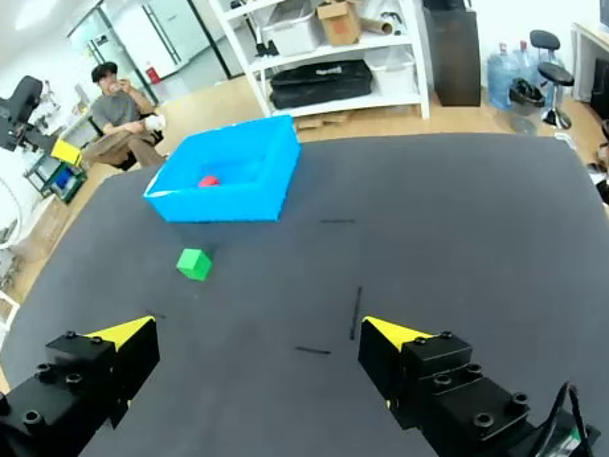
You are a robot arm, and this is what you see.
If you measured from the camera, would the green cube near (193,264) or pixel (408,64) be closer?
The green cube near (193,264).

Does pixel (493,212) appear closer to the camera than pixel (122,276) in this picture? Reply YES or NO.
YES.

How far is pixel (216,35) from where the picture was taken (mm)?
2905 millimetres.

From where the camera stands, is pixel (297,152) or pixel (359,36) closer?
Pixel (297,152).

